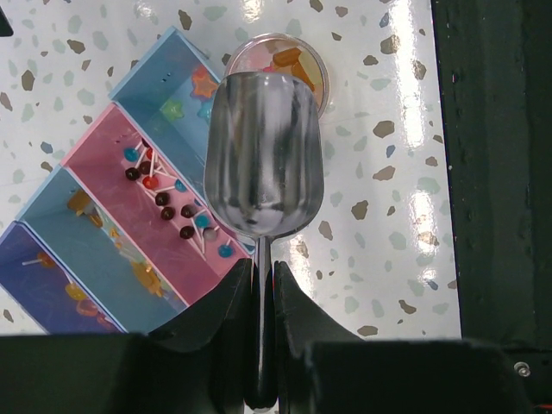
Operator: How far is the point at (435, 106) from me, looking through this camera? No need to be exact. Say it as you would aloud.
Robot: twenty-nine centimetres
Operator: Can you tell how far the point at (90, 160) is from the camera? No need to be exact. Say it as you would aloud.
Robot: thirty centimetres
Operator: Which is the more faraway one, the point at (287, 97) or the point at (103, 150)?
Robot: the point at (103, 150)
